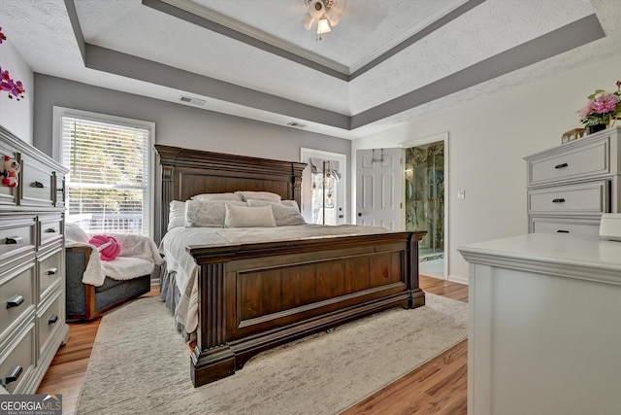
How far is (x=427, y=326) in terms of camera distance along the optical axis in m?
2.26

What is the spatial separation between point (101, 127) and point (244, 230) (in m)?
2.29

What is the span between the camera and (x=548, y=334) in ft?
2.22

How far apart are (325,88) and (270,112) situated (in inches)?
37.0

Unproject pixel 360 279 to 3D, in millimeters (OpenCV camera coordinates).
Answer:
(440, 633, 2361)

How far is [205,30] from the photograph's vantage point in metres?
2.91

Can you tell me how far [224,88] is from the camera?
141 inches

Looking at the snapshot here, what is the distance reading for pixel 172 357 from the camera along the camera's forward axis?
1.78 meters

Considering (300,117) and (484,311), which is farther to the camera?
(300,117)

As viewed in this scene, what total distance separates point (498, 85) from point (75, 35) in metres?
4.28

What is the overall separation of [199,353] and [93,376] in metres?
0.65

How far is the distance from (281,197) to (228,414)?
3.30 m

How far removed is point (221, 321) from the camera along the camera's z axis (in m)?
1.60

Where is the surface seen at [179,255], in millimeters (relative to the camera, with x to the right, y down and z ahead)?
(-1009, 367, 2070)

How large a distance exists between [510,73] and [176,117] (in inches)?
159

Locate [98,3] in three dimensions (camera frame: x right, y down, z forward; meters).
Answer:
(-1.84, -1.77, 2.32)

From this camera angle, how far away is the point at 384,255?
2.52 m

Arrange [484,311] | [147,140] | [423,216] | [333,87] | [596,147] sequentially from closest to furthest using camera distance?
[484,311]
[596,147]
[147,140]
[333,87]
[423,216]

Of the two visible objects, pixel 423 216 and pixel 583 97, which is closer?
pixel 583 97

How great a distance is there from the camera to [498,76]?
9.69 ft

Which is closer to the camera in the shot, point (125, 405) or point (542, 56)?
point (125, 405)

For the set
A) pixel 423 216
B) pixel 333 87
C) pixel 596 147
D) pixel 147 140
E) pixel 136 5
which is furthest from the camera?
pixel 423 216

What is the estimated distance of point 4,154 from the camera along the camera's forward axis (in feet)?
3.63
